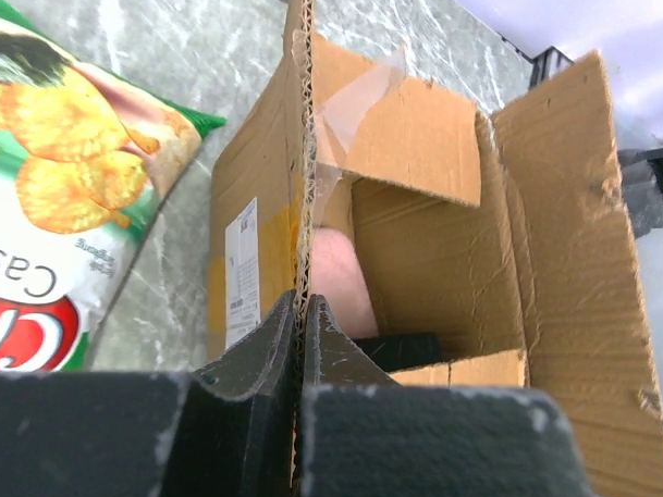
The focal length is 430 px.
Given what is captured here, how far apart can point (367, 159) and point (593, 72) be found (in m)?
0.149

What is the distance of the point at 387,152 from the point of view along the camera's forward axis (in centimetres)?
25.1

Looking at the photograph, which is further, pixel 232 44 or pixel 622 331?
pixel 232 44

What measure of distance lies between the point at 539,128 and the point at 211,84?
28.8 cm

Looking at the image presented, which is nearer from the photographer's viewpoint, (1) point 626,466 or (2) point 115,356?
(1) point 626,466

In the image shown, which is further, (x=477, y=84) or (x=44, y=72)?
(x=477, y=84)

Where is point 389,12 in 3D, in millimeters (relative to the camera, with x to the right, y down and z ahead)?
(71, -292, 527)

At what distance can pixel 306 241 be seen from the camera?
133mm

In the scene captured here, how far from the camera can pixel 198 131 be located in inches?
12.93

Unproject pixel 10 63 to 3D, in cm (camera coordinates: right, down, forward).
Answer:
(-19.6, -11.3, 25.4)

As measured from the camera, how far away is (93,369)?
31.2cm

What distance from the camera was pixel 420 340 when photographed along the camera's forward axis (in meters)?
0.324

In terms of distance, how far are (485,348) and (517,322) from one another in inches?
1.23

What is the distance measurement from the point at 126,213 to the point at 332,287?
16.7cm

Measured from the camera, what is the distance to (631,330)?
9.19 inches

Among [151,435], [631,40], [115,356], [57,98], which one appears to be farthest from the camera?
[631,40]

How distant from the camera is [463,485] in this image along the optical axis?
29mm

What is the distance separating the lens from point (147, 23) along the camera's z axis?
386 mm

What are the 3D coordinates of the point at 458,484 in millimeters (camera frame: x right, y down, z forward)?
(9, 16, 29)

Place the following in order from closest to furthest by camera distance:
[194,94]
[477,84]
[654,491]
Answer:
[654,491] → [194,94] → [477,84]

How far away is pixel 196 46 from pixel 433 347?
347 mm

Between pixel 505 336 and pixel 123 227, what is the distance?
0.266 metres

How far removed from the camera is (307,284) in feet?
0.436
